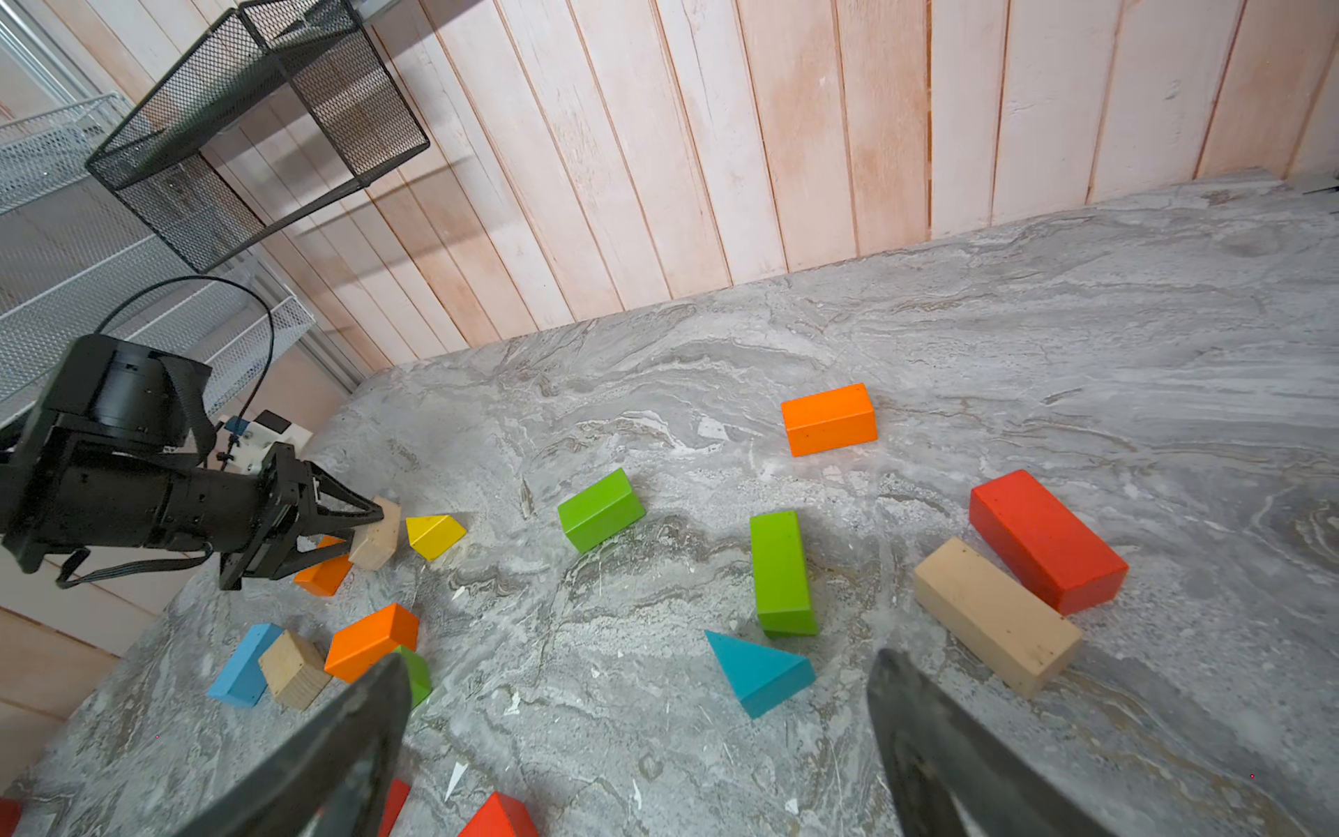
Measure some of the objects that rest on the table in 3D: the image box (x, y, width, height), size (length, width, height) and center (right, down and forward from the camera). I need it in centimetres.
red block: [969, 470, 160, 145], [5.9, 3.5, 3.1], [18.7, 6.2, 25.0] cm
blue block: [705, 631, 111, 87], [5.2, 2.7, 3.2], [4.8, 13.2, 25.3] cm
green block: [750, 511, 69, 124], [6.0, 2.9, 3.1], [6.9, 8.9, 28.8] cm
orange block: [782, 384, 96, 73], [5.9, 2.7, 3.0], [11.8, 0.4, 35.3] cm
green block: [559, 469, 86, 85], [6.0, 2.7, 3.1], [-5.2, 7.2, 37.5] cm

